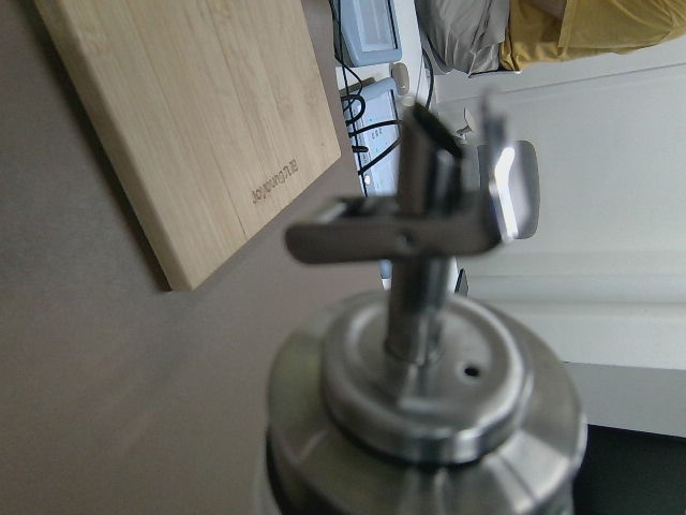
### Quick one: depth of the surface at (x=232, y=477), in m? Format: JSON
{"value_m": 0.353}

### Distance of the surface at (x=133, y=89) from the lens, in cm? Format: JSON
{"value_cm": 26.5}

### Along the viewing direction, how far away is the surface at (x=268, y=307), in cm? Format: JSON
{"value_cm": 39.8}

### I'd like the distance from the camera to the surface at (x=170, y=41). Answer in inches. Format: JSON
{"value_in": 11.4}

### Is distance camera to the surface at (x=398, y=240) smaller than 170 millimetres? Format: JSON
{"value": true}

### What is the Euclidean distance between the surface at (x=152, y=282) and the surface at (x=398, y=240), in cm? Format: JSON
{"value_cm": 20.6}

